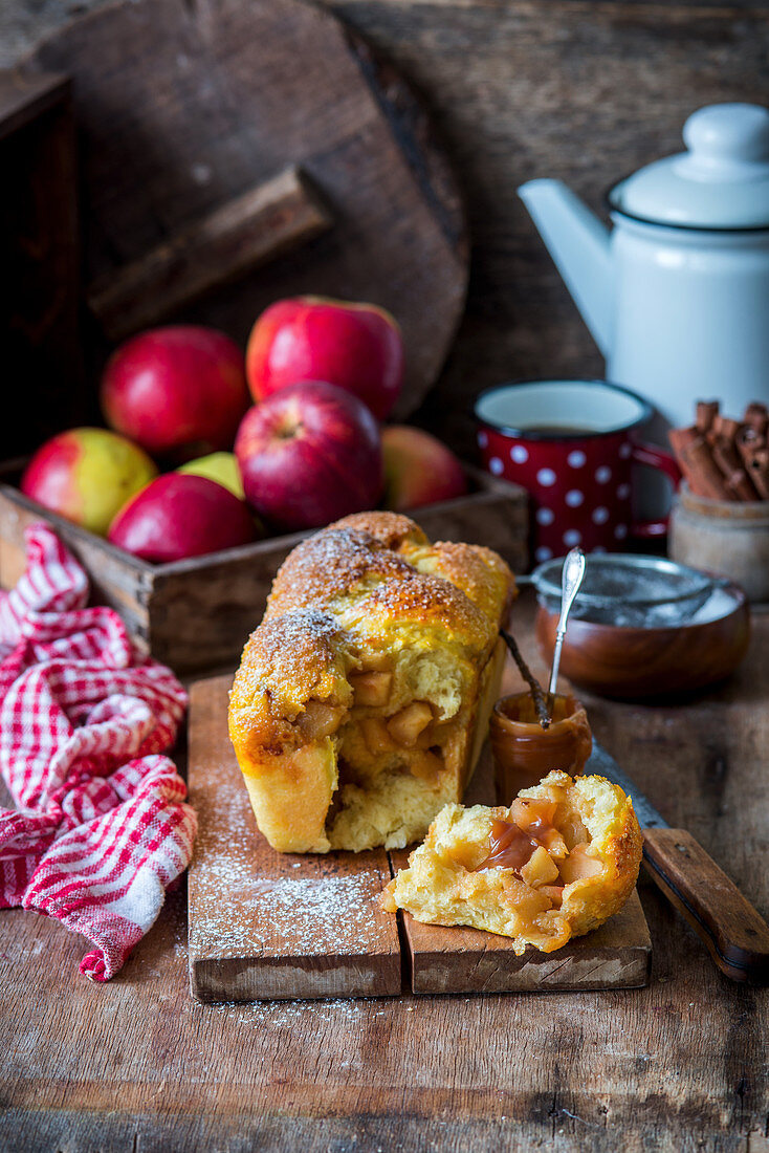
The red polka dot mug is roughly three inches across.
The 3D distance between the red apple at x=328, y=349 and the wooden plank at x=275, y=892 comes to fifteen inches.
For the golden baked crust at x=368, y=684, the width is four inches.
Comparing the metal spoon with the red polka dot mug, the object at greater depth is the red polka dot mug.
